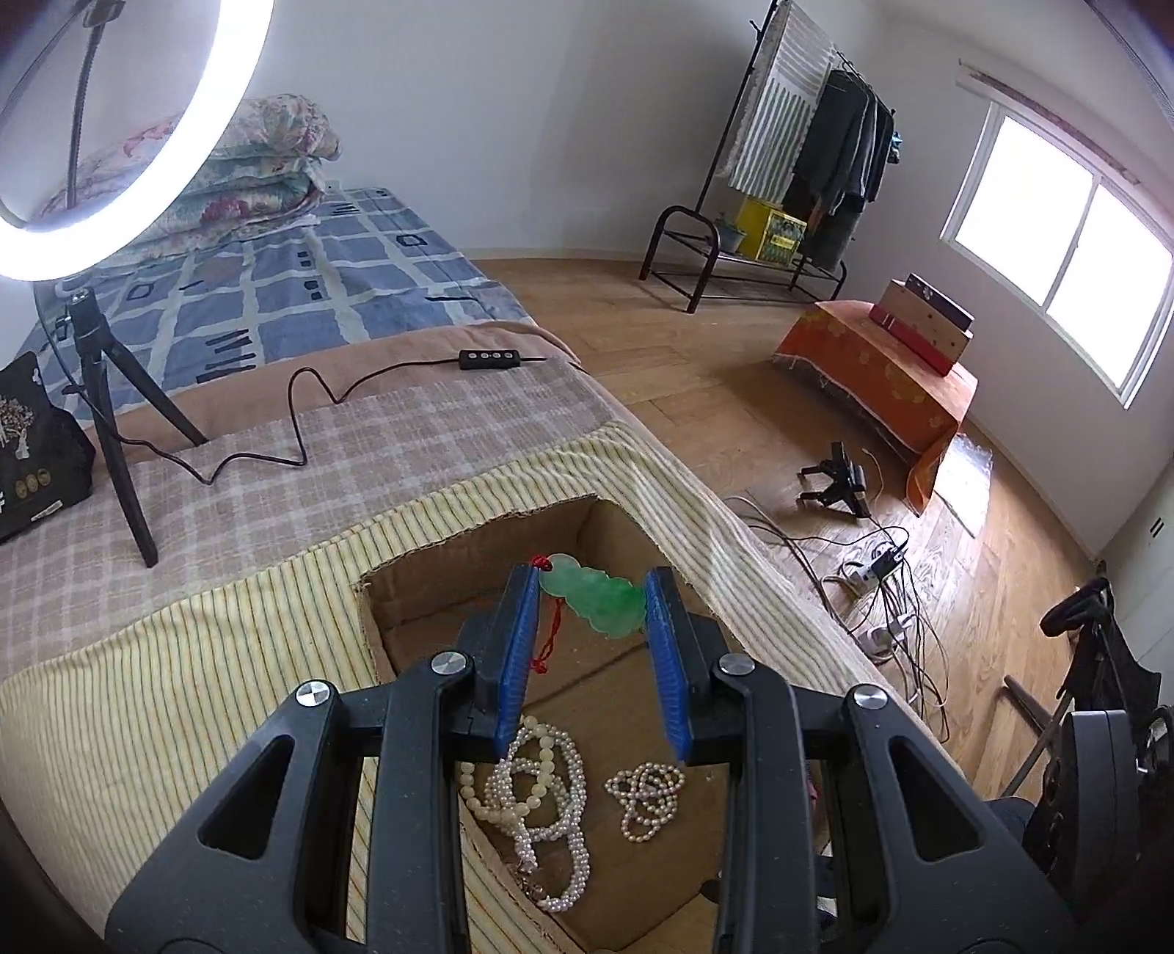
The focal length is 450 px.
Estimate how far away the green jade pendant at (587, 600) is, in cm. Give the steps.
True span: about 1.4 cm
Opposite edges: (581, 617), (599, 570)
Span in the image = sqrt((599 - 581)^2 + (617 - 570)^2) = 50 px
Depth = focal length * true span / span in the image = 450 * 1.4 / 50 = 12.6 cm
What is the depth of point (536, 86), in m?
1.162
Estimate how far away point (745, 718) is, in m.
0.064
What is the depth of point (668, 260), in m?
2.029
